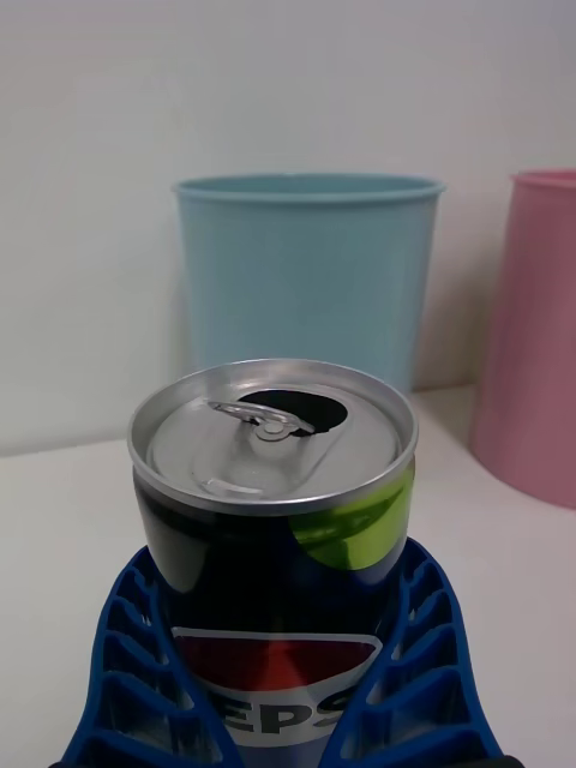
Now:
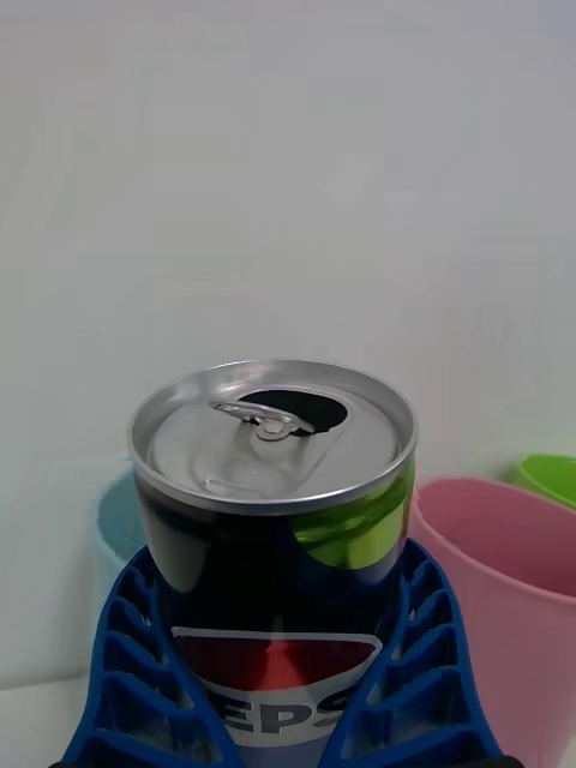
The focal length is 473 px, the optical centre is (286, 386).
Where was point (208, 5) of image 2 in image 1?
out of view
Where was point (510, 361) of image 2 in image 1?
out of view
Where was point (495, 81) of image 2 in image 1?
out of view
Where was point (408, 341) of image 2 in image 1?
[488, 17]
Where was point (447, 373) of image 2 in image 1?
[536, 61]
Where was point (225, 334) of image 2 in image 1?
[275, 24]
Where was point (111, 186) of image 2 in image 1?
out of view
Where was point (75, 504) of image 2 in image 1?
[155, 244]
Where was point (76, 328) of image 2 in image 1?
[119, 27]
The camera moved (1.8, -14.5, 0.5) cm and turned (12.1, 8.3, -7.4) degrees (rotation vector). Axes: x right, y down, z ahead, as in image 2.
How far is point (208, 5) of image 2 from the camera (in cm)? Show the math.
Match in image 1: out of view, so can't triangulate
Depth: about 30.8 cm
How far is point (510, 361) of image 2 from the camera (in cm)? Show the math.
Match in image 1: out of view, so can't triangulate
Depth: about 48.4 cm
